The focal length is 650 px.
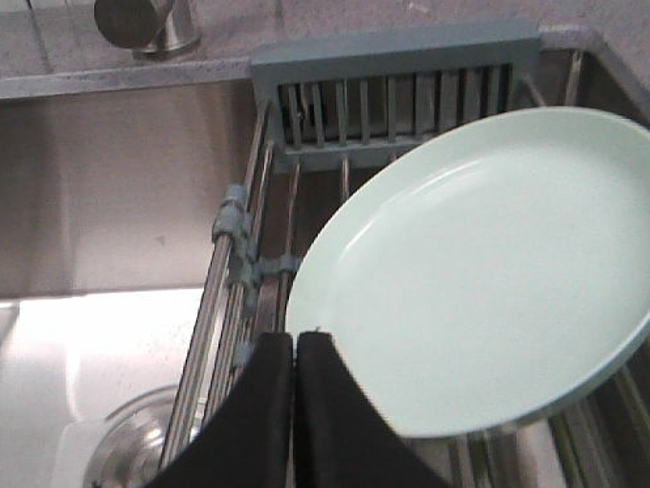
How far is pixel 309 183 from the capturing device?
49.0 centimetres

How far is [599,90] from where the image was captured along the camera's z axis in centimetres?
42.0

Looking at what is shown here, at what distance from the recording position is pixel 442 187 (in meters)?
0.364

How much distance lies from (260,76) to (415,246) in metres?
0.183

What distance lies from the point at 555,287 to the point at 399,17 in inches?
11.14

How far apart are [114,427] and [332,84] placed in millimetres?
295

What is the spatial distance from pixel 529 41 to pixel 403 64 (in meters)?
0.082

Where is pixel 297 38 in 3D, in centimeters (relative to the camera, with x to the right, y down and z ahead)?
(-2.0, -15.4, 47.8)

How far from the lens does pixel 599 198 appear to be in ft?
0.978

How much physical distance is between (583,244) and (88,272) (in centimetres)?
42.9

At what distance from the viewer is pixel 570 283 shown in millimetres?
279

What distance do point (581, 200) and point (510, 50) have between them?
0.170 metres

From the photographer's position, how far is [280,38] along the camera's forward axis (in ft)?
1.579

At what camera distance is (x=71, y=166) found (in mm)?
507

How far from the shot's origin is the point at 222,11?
54.8cm

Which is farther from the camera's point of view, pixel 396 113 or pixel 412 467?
pixel 396 113

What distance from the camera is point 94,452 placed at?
1.519 feet

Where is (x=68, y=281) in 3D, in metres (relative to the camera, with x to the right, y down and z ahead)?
(-0.230, 0.034, 0.576)

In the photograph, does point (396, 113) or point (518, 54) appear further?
point (396, 113)

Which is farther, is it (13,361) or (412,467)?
(13,361)

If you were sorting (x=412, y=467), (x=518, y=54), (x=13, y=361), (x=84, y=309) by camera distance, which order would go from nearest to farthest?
(x=412, y=467), (x=518, y=54), (x=13, y=361), (x=84, y=309)

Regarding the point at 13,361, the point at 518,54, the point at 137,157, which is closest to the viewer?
the point at 518,54

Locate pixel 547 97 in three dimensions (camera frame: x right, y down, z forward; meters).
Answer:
(0.156, -0.103, 0.460)
